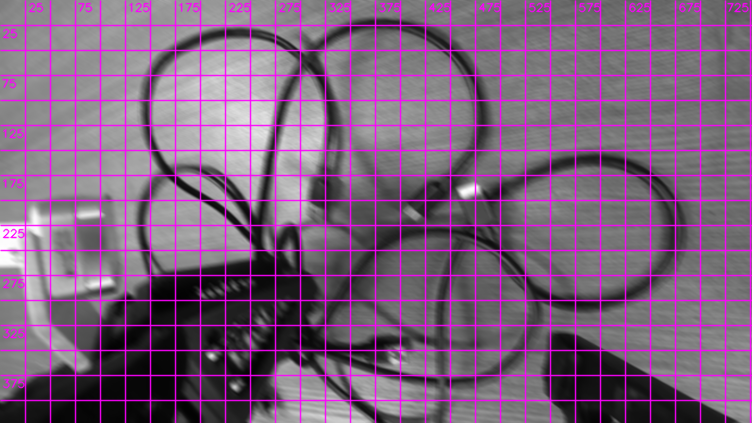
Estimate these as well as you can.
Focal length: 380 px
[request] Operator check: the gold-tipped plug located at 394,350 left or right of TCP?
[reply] right
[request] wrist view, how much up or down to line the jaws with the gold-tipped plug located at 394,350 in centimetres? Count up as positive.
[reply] -13.2
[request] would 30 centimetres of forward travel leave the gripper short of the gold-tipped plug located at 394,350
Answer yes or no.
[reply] no
